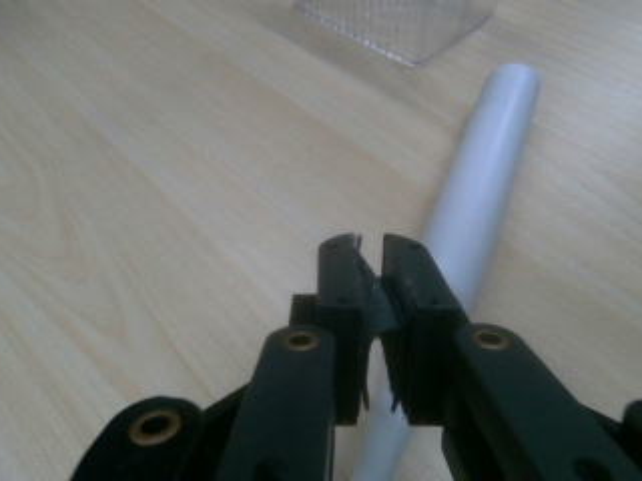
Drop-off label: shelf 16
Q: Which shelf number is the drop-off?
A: Shelf 16
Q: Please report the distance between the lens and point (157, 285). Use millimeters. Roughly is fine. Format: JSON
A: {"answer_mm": 166}
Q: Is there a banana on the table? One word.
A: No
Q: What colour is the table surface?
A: Light wood, beige
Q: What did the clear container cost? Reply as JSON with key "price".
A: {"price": "can't tell from the photo"}
